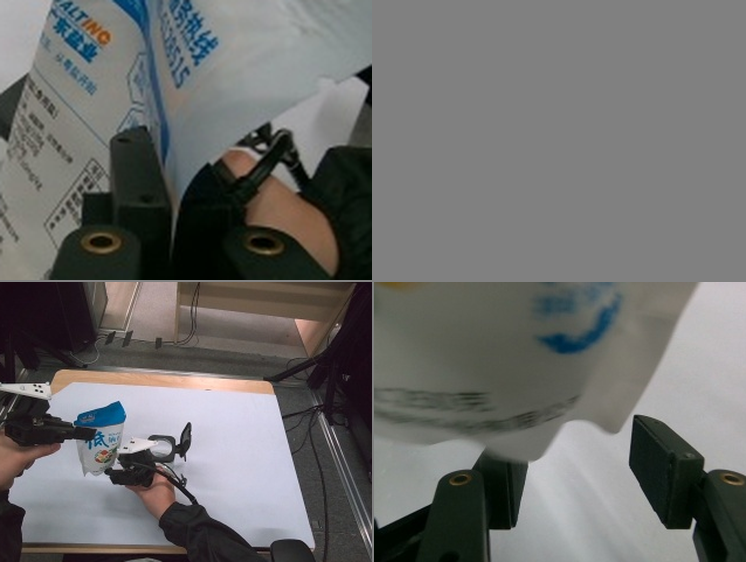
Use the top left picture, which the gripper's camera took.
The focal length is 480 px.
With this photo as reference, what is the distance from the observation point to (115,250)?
72mm

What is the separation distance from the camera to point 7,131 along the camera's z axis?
10.68 inches

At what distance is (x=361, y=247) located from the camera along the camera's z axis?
294 millimetres

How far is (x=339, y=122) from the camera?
0.563 meters

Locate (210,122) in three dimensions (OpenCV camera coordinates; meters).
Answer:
(0.004, -0.003, 0.088)

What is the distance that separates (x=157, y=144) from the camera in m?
0.103

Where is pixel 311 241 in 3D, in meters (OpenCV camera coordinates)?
(0.067, 0.056, 0.273)

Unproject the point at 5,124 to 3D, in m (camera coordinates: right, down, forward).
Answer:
(-0.106, -0.009, 0.269)

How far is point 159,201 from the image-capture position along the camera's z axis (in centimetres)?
8.4

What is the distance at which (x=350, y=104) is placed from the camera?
593 mm

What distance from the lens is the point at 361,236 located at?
296 mm

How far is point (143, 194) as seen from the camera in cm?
8.5
